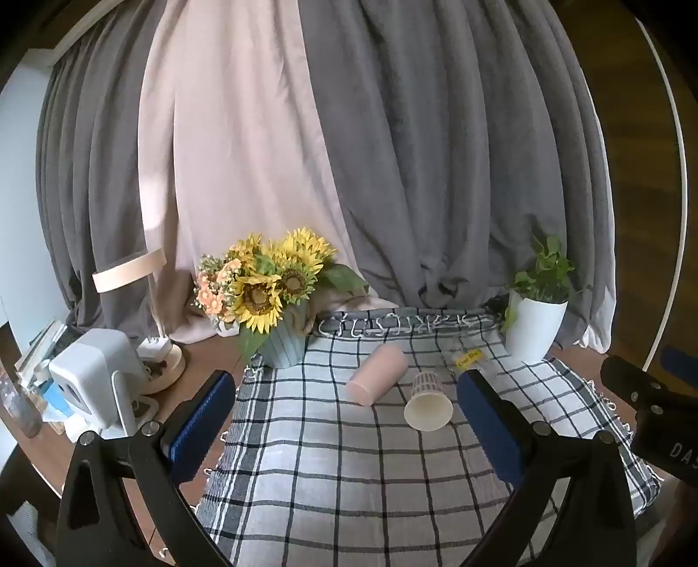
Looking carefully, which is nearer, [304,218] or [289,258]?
[289,258]

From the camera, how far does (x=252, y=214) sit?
1.802ft

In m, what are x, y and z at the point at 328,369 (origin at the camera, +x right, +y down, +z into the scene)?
(-0.037, 0.153, 0.543)

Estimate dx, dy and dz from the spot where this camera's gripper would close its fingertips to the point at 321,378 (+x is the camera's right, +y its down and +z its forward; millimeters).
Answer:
(-49, 130, 386)

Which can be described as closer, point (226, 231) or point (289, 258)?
point (289, 258)

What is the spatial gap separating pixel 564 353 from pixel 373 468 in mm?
543

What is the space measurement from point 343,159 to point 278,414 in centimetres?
53.4

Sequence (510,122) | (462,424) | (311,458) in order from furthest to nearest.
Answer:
1. (510,122)
2. (462,424)
3. (311,458)

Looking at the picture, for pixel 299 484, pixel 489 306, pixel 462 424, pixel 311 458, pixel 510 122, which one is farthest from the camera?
pixel 489 306

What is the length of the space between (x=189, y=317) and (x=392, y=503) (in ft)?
2.307

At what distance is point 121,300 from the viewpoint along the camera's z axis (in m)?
0.634

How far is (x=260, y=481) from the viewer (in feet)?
0.982

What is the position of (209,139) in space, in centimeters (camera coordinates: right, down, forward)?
(-29.7, -34.1, 45.6)

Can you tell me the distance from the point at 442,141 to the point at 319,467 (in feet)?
2.145

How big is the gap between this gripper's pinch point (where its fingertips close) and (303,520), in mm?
279

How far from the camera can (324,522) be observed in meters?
0.244

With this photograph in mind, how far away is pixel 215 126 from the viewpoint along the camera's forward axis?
0.447 meters

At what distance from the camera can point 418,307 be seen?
2.173 feet

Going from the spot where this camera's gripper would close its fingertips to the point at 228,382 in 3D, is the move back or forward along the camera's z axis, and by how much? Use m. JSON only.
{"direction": "back", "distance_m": 0.032}

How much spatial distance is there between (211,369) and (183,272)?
28.9 cm

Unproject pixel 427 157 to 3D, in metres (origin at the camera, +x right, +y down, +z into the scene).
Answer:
(0.171, -0.291, 0.491)

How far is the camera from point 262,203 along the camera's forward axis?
551 mm

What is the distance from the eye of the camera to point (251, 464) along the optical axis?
12.80 inches

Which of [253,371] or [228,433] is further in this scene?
[253,371]

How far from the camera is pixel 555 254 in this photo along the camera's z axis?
444 mm

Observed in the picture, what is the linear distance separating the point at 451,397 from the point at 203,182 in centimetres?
66.5

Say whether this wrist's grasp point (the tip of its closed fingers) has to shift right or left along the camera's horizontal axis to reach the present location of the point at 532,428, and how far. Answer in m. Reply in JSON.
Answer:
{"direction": "right", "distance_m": 0.059}
